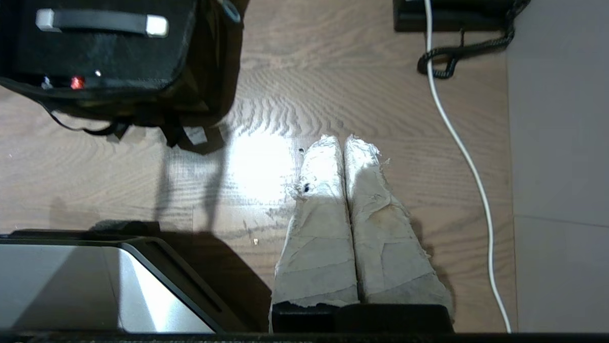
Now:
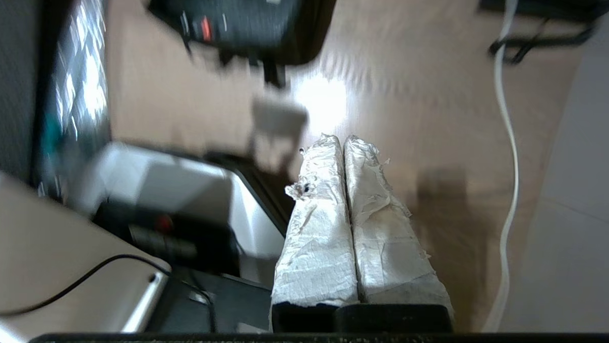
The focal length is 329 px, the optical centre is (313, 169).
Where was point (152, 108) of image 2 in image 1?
[27, 204]
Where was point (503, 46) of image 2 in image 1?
[430, 61]
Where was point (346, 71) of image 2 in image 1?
[268, 119]
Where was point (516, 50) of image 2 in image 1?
[444, 64]
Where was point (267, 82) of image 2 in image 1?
[172, 147]
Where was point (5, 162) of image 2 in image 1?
out of view
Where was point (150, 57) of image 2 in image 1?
[18, 140]
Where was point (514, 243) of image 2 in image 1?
[503, 274]
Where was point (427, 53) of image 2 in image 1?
[354, 82]
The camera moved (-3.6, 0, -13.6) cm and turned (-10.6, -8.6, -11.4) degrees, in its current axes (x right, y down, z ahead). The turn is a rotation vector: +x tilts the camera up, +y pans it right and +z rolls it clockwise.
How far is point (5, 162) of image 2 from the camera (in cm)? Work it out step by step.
Match in image 1: out of view, so can't triangulate
Depth ≈ 73.7 cm
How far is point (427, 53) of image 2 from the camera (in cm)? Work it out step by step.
Match in image 1: (354, 82)
Lens distortion: small
Corrected for the turn = (354, 82) rotated by (10.6, 8.6, 11.4) degrees = (435, 25)
Shift in y = 25 - 53 = -28 px
Pixels from centre = 25 - 169 = -144 px
Depth = (focal length * move down - pixels from centre * move ahead) / shift = (329 * 0 - (-144) * (-13.6)) / (-28) = (0 - 1958.4) / (-28) = -1958.4 / (-28) = 69.9 cm
